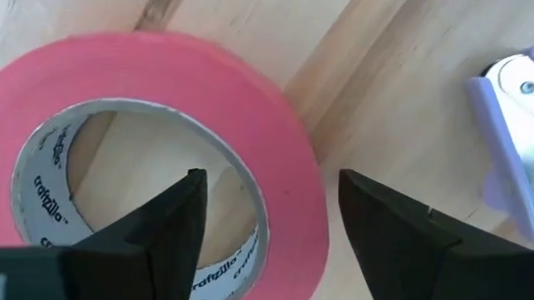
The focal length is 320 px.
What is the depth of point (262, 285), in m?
0.099
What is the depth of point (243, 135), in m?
0.086
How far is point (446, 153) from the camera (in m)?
0.108
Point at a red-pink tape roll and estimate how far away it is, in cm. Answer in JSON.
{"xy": [135, 79], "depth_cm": 8.4}
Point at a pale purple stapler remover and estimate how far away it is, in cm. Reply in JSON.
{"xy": [519, 128], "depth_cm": 9.0}
